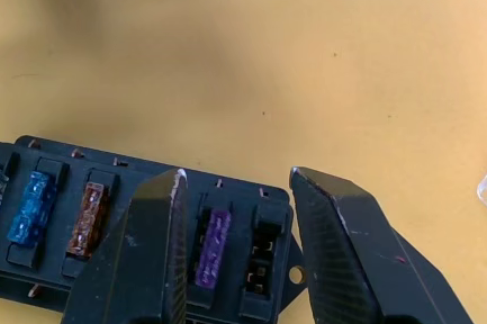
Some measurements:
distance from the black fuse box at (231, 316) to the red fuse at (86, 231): 46 mm
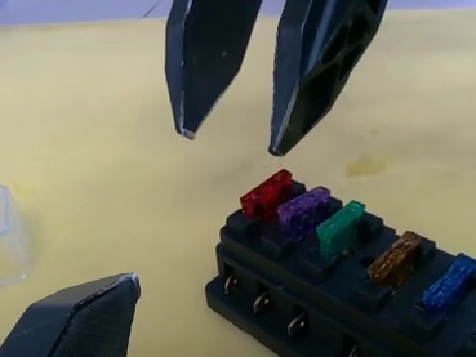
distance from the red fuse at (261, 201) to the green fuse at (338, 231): 28 mm
